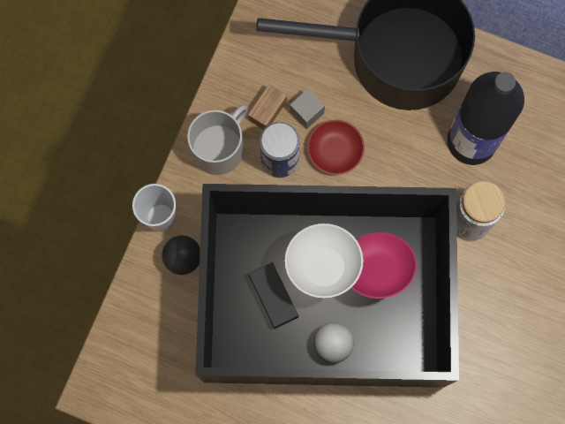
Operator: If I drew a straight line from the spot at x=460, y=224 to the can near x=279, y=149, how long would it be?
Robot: about 0.32 metres
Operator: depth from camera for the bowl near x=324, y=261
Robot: about 1.81 metres
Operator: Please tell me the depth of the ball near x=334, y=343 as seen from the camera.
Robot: about 1.80 metres
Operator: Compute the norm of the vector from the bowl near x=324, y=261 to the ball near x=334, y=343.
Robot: about 0.13 metres
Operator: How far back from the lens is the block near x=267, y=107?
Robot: about 1.93 metres
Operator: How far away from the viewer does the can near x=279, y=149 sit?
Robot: about 1.82 metres
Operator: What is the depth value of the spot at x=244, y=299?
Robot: about 1.89 metres
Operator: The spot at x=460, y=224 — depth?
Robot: about 1.84 metres
